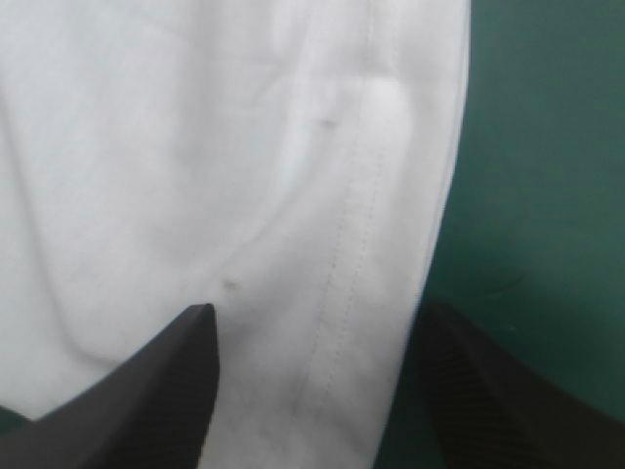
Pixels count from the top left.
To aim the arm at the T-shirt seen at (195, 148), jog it 0.032 meters left and 0.044 meters up.
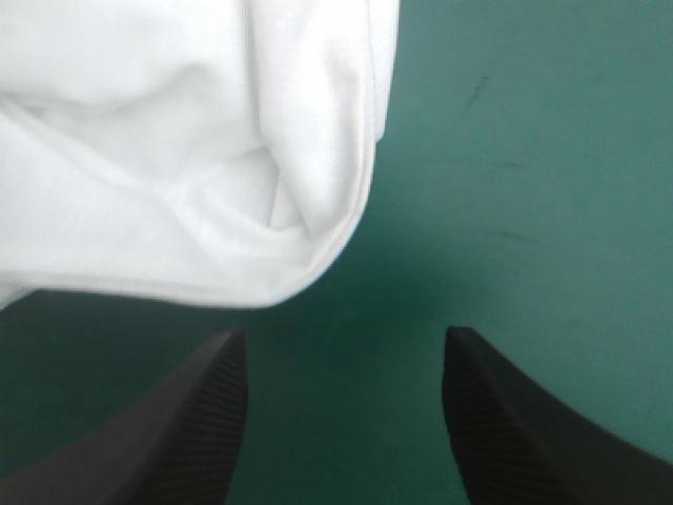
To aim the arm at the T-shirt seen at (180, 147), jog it 0.050 meters left and 0.039 meters up.
